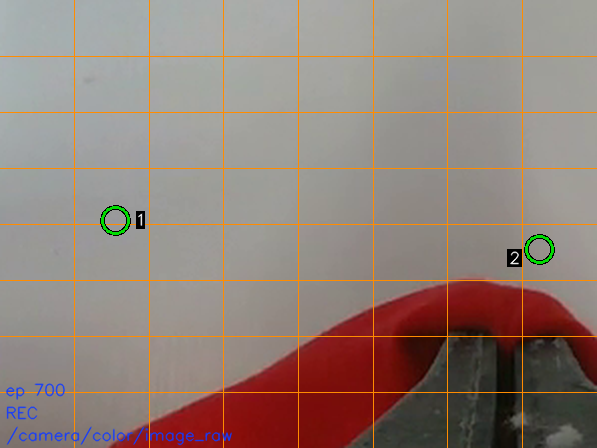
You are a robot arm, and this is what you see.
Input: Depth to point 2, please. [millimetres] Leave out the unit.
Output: 428
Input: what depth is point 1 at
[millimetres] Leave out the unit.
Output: 539
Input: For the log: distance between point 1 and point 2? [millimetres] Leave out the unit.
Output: 250
